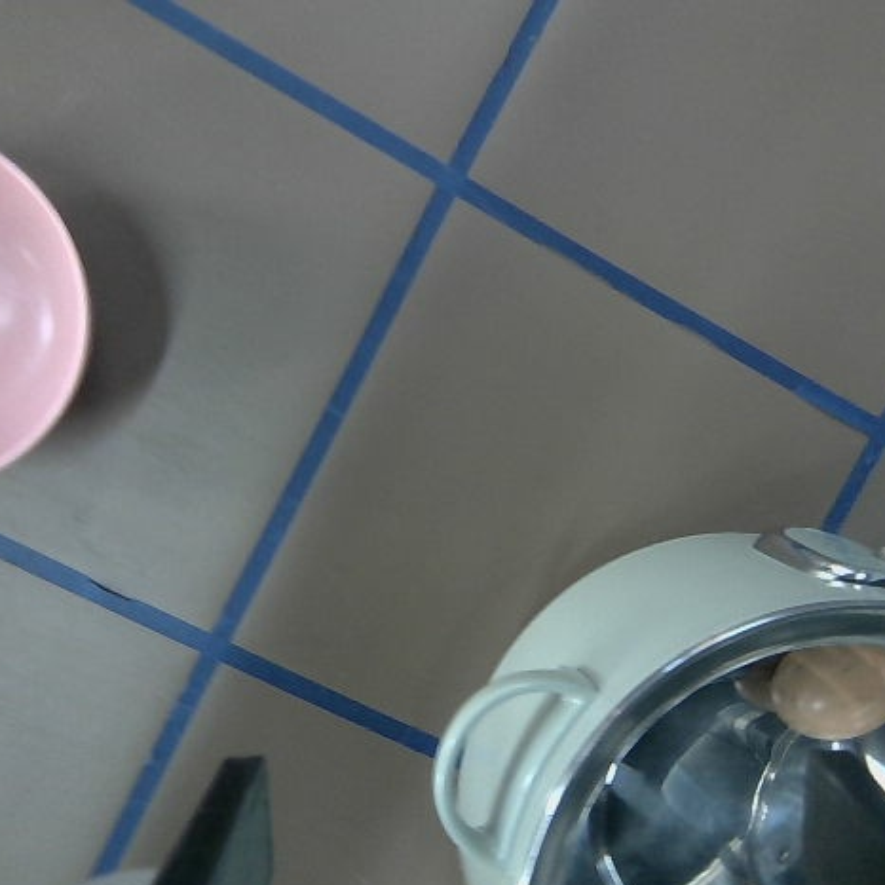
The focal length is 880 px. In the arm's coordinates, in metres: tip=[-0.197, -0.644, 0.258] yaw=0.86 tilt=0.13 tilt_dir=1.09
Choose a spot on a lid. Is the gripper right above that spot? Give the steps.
Lid: at (715, 796)
Going straight down, the gripper lands at: (420, 540)
Gap right in the picture ≈ 0.129 m
Gap up in the picture ≈ -0.113 m
Picture right, in the arm's axes = (cos(yaw), sin(yaw)) = (cos(0.86), sin(0.86)) = (0.652, 0.758)
Picture up, in the arm's axes = (-sin(yaw), cos(yaw)) = (-0.758, 0.652)
Move = gap right × picture right + gap up × picture up = 0.129 × (0.652, 0.758) + (-0.113) × (-0.758, 0.652) = (0.170, 0.024) m
Goal = tip + move = (-0.197, -0.644) + (0.170, 0.024) = (-0.027, -0.620) m
Length of the move = √(0.170² + 0.024²) = 0.172 m
Lined up (within 0.02 m)? 0.172 ≥ 0.02, so no
